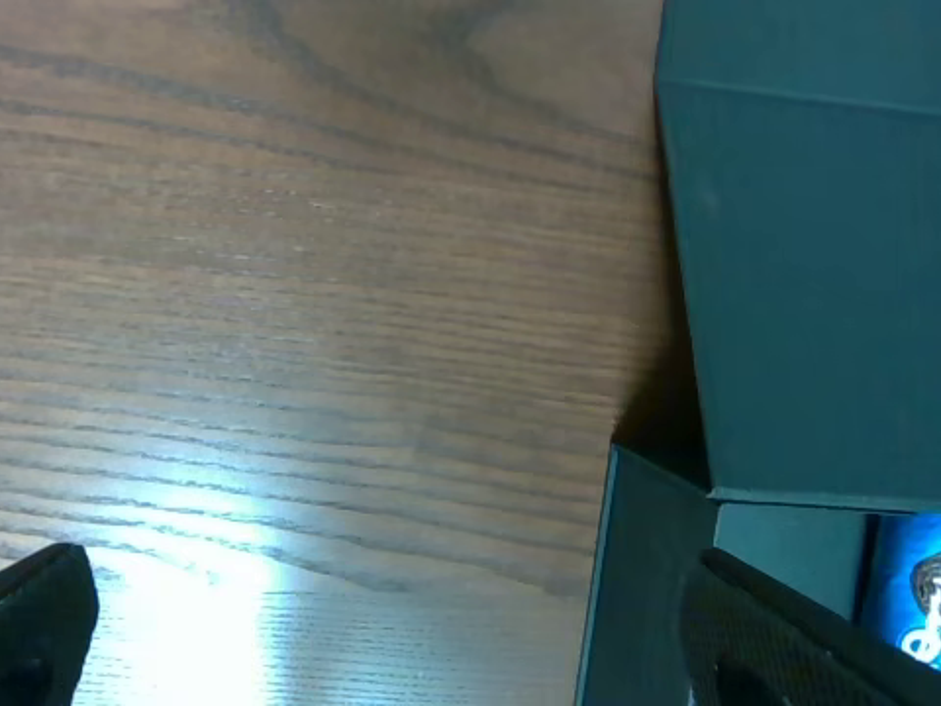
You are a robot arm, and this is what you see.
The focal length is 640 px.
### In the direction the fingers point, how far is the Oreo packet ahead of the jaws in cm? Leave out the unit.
13.4

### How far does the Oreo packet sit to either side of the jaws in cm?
right 24.7

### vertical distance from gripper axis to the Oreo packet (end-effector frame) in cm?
down 15.1

